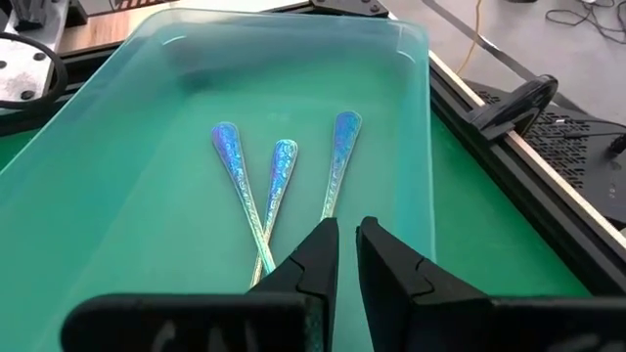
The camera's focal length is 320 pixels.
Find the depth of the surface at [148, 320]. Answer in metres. 0.035
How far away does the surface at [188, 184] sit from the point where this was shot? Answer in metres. 0.217
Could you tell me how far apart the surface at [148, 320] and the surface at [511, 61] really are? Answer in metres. 2.091
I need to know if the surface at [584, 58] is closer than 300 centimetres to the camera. Yes.
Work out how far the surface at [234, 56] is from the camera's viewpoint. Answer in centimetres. 25.2
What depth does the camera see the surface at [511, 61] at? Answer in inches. 67.1
